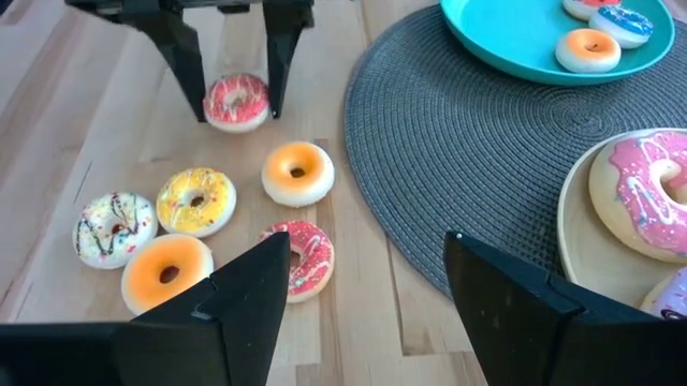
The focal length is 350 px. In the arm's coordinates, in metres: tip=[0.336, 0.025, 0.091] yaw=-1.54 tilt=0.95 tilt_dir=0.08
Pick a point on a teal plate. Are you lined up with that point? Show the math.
Teal plate: at (515, 43)
Going straight down, the gripper lands at: (371, 327)
Gap right in the picture ≈ 0.143 m
Gap up in the picture ≈ 0.245 m
Picture right, in the arm's axes = (cos(yaw), sin(yaw)) = (cos(-1.54), sin(-1.54)) = (0.031, -1.000)
Picture up, in the arm's axes = (-sin(yaw), cos(yaw)) = (1.000, 0.031)
Move = gap right × picture right + gap up × picture up = 0.143 × (0.031, -1.000) + 0.245 × (1.000, 0.031) = (0.249, -0.135) m
Goal = tip + move = (0.336, 0.025) + (0.249, -0.135) = (0.585, -0.110) m
Length of the move = √(0.249² + (-0.135)²) = 0.283 m
Lined up (within 0.02 m)? 0.283 ≥ 0.02, so no
